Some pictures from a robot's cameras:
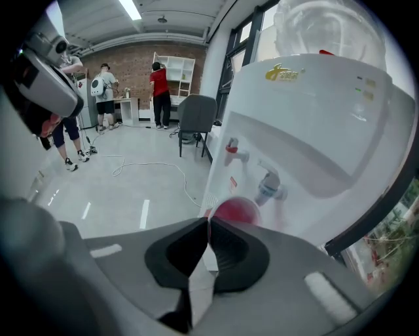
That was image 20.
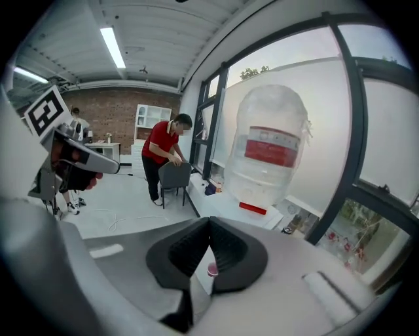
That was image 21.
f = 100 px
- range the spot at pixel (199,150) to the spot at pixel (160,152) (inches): 58.8
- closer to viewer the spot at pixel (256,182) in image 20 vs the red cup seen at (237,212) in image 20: red cup seen at (237,212) in image 20
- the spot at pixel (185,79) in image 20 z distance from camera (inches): 83.4
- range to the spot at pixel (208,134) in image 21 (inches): 65.2
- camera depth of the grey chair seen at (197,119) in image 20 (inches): 39.6
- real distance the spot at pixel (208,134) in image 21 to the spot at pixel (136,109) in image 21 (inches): 103.0
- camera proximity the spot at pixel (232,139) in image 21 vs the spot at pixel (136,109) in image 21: spot at pixel (232,139) in image 21
